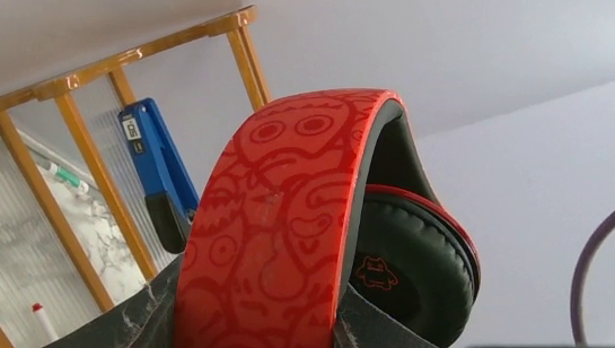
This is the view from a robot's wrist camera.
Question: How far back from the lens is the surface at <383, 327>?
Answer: 9.0 cm

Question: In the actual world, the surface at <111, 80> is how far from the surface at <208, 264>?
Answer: 42.9 cm

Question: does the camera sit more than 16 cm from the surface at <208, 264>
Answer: no

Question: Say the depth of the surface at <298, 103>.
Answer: 13.2 cm

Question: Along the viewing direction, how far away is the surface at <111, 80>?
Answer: 47.9 cm

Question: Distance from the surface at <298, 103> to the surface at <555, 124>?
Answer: 80.8 cm

